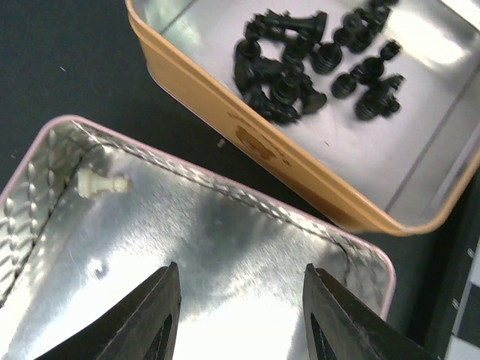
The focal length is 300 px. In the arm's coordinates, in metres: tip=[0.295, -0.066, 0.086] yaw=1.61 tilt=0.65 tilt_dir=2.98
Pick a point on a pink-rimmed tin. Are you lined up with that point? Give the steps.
Pink-rimmed tin: pixel (196, 226)
Where the gripper would land if lowered vertically: (224, 263)
Offset right in the image ≈ -0.017 m
Offset up in the image ≈ 0.022 m
Image right, in the arm's axes = (cos(yaw), sin(yaw)) = (cos(1.61), sin(1.61)) = (-0.039, 0.999)
Image up, in the arm's axes = (-sin(yaw), cos(yaw)) = (-0.999, -0.039)
Move = offset right * image right + offset up * image up = -0.017 * (-0.039, 0.999) + 0.022 * (-0.999, -0.039) = (-0.021, -0.018) m
New position = tip + move = (0.295, -0.066) + (-0.021, -0.018) = (0.274, -0.084) m
Length of the move = sqrt((-0.021)^2 + (-0.018)^2) = 0.028 m
Lined up (within 0.02 m)? 0.028 >= 0.02, so no
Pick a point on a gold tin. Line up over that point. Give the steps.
Gold tin: pixel (247, 127)
Where the gripper would land if lowered vertically: (224, 263)
Offset right in the image ≈ 0.008 m
Offset up in the image ≈ 0.070 m
Image right, in the arm's axes = (cos(yaw), sin(yaw)) = (cos(1.61), sin(1.61)) = (-0.039, 0.999)
Image up, in the arm's axes = (-sin(yaw), cos(yaw)) = (-0.999, -0.039)
Move = offset right * image right + offset up * image up = 0.008 * (-0.039, 0.999) + 0.070 * (-0.999, -0.039) = (-0.070, 0.005) m
New position = tip + move = (0.295, -0.066) + (-0.070, 0.005) = (0.225, -0.061) m
Length of the move = sqrt((-0.070)^2 + 0.005^2) = 0.070 m
Lined up to begin with (within 0.02 m)? 0.070 >= 0.02, so no
